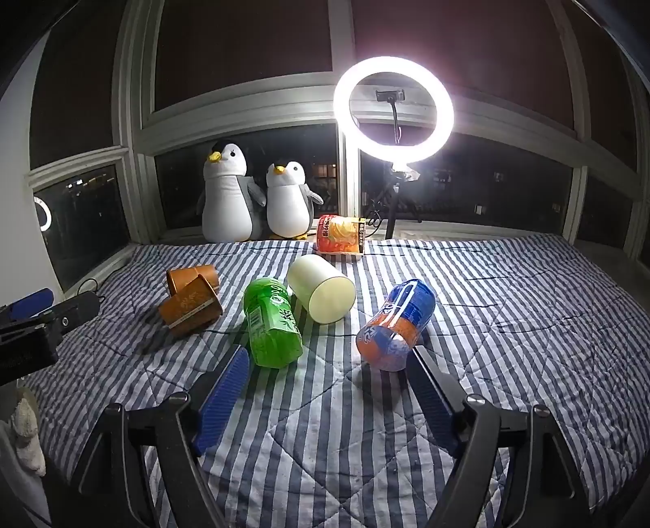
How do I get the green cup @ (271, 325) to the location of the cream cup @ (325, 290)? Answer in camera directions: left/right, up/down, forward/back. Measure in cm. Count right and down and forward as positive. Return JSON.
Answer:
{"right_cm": 5.8, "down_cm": -3.6, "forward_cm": 6.4}
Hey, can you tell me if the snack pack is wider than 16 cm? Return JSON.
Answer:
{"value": false}
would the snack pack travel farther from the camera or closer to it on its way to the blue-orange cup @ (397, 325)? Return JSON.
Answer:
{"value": "closer"}
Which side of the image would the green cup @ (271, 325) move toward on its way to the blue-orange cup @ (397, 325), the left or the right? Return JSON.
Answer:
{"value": "right"}
